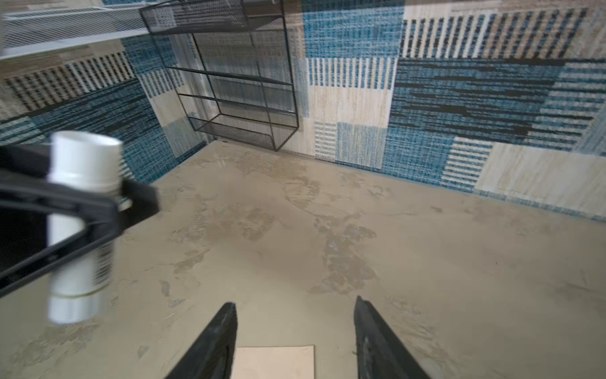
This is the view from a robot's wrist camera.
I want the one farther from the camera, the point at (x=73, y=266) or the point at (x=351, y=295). point at (x=351, y=295)
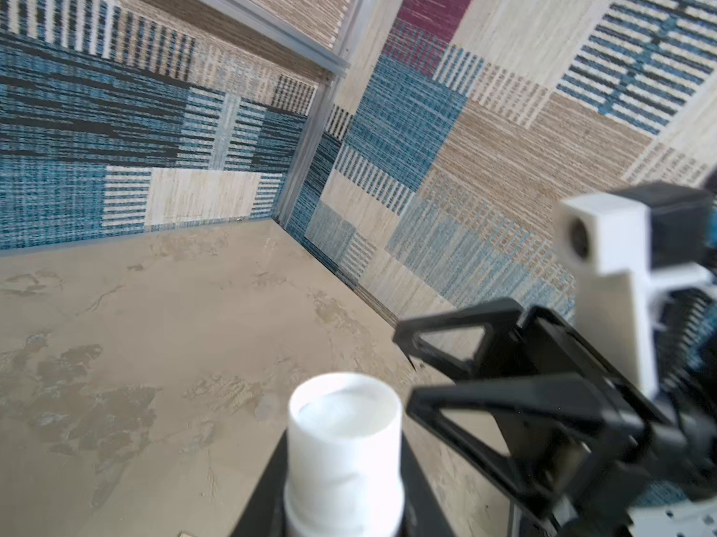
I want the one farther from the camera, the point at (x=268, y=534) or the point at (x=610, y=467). point at (x=610, y=467)
